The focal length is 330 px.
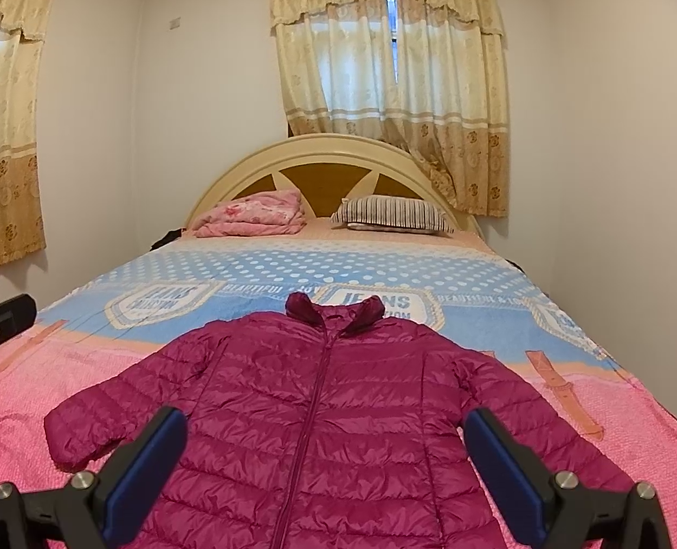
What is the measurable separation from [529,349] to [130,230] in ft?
8.37

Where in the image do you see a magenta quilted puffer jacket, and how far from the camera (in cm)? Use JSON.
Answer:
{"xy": [327, 443], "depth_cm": 34.5}

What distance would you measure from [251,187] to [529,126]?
6.151ft

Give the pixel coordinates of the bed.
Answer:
(33, 433)

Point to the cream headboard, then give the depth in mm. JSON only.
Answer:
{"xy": [333, 156], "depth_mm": 1950}

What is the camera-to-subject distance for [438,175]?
1.91 m

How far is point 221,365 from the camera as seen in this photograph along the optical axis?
44.1 centimetres

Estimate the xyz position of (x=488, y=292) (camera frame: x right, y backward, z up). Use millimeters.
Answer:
(441, -905, -42)

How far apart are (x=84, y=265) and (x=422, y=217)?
2.07 meters

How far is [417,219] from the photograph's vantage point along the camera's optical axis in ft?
5.53

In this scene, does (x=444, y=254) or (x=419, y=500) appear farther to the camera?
(x=444, y=254)

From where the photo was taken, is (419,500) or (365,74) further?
(365,74)

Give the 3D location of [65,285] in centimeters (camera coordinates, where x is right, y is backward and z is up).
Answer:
(-164.8, -151.6, -1.0)

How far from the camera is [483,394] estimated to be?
414 millimetres

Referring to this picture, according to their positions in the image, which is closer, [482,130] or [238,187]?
[482,130]

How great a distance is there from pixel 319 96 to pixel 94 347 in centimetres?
188.4

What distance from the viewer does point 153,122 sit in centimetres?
201.8

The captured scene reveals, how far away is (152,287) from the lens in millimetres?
916

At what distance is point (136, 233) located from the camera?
87.27 inches

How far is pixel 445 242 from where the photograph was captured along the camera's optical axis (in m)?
1.54
